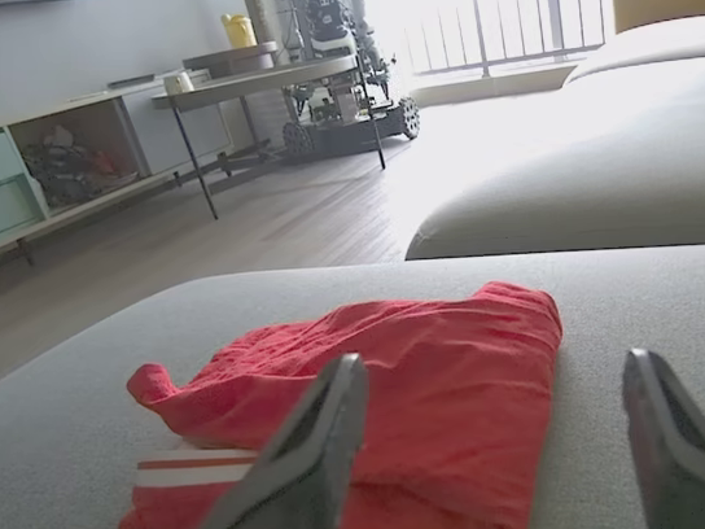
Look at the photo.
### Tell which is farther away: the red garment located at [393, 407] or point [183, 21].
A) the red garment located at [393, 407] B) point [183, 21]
B

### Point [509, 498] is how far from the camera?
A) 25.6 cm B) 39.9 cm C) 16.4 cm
A

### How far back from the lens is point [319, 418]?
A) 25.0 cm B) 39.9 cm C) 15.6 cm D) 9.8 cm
D

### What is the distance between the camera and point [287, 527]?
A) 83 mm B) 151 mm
A

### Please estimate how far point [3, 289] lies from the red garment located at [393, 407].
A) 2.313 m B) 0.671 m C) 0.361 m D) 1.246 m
A

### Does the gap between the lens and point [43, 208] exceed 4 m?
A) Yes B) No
B

